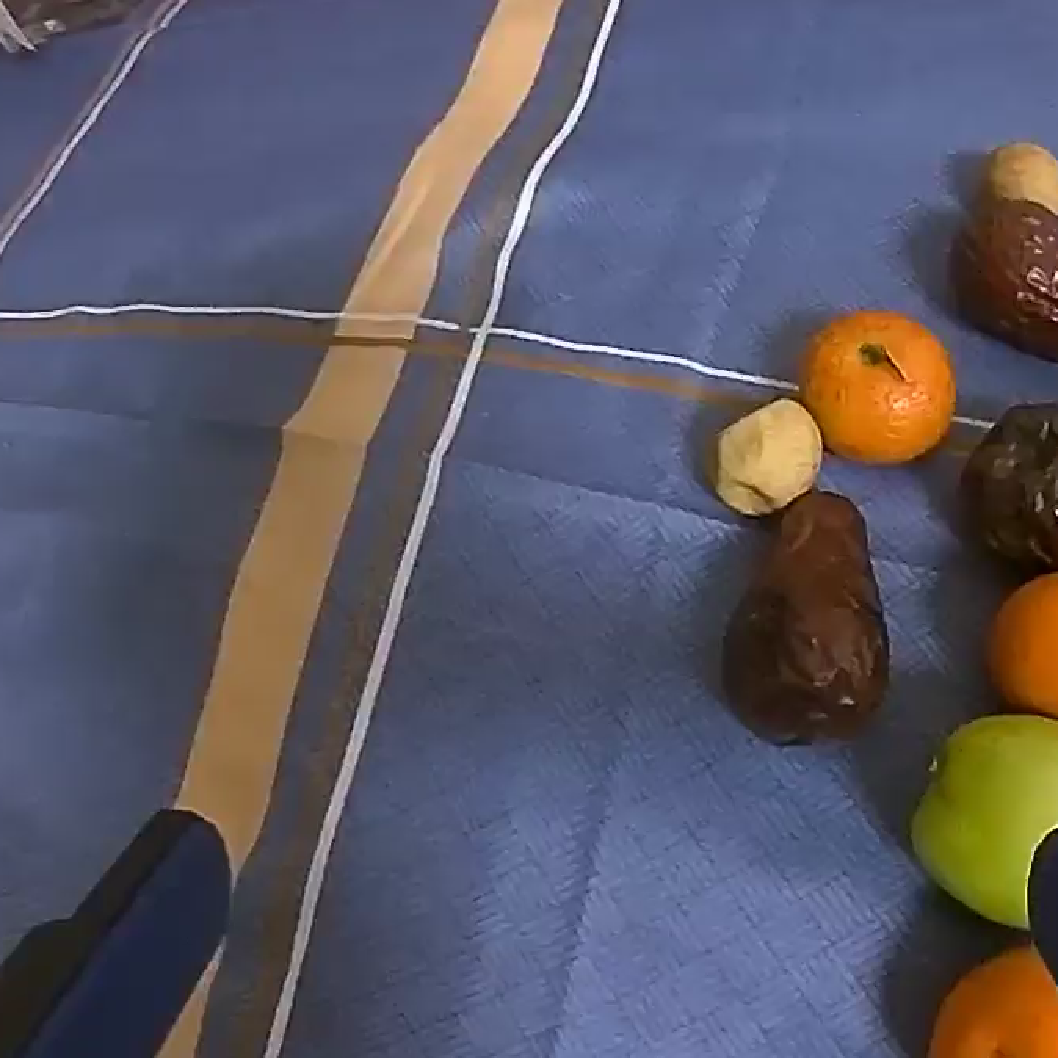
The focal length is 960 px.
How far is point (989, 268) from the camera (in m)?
0.210
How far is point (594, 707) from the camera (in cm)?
20.3
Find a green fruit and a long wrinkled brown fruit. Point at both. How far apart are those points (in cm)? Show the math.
Green fruit: at (1010, 779), depth ≈ 15.3 cm
Long wrinkled brown fruit: at (801, 666), depth ≈ 17.1 cm
Offset in the image plane ≈ 3.9 cm
Depth offset = 17.1 - 15.3 = 1.8 cm
Distance = √(offset in the image plane² + depth offset²) = √(3.9² + 1.8²) = 4.3 cm
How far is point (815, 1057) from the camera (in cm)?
16.5
